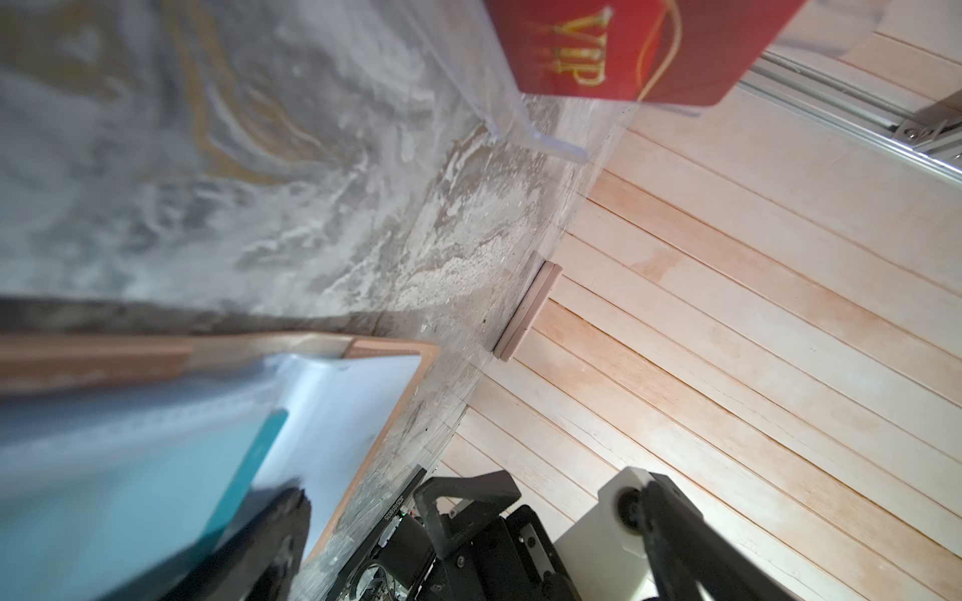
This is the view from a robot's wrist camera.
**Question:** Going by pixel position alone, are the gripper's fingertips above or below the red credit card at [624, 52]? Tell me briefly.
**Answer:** The gripper's fingertips appear below the red credit card at [624, 52] in the image.

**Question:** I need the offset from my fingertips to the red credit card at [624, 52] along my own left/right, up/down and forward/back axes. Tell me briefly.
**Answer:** 3.5cm right, 10.2cm up and 2.8cm forward from the fingertips.

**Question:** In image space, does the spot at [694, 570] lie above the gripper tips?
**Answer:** No.

